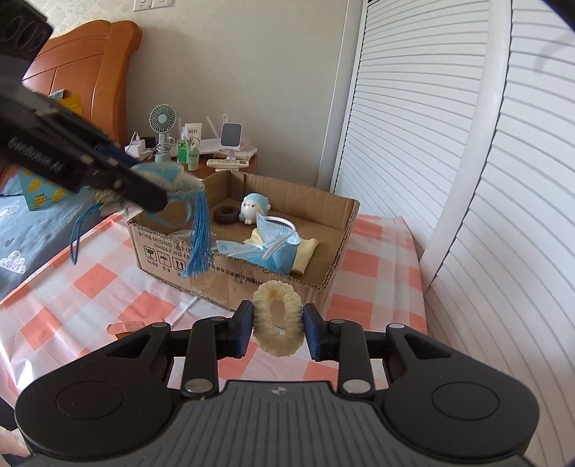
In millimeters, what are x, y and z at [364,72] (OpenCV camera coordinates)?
(296, -609, 760)

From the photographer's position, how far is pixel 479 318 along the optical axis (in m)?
0.275

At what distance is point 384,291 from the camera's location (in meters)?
0.354

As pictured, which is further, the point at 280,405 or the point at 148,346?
the point at 148,346

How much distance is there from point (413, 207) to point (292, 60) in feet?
2.435

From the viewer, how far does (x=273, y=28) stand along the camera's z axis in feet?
2.498

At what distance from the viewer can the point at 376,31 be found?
624 mm

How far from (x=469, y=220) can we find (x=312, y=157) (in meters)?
0.856

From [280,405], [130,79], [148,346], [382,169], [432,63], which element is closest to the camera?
[280,405]

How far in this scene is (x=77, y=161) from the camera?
96 mm

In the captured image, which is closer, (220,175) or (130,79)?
(220,175)

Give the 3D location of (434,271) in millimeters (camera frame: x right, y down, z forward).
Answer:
(255, 40, 387)

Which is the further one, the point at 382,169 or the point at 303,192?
the point at 382,169

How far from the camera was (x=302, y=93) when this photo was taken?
92.4cm

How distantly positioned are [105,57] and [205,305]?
0.983 m

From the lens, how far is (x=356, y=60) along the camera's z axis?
31.43 inches

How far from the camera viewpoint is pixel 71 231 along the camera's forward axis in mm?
568

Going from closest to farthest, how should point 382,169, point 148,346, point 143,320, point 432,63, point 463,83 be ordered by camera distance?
1. point 148,346
2. point 143,320
3. point 463,83
4. point 432,63
5. point 382,169

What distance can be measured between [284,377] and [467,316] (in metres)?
0.267

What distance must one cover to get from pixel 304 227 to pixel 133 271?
0.940 feet

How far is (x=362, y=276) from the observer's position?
0.377m

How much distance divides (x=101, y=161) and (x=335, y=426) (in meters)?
0.149

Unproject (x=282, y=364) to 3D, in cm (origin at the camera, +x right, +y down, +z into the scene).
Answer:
(0.3, 12.0, 25.4)
